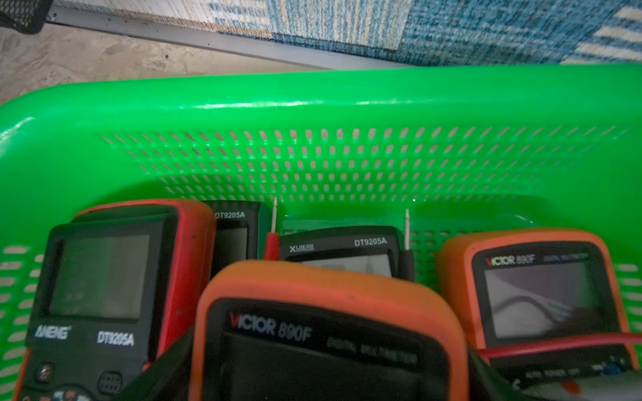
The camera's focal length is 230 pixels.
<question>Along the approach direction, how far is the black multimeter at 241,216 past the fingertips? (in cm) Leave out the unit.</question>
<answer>5.6</answer>
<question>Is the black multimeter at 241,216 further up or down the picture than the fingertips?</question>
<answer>up</answer>
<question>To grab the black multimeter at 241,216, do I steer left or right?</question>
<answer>left</answer>
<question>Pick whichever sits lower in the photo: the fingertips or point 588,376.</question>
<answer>point 588,376</answer>
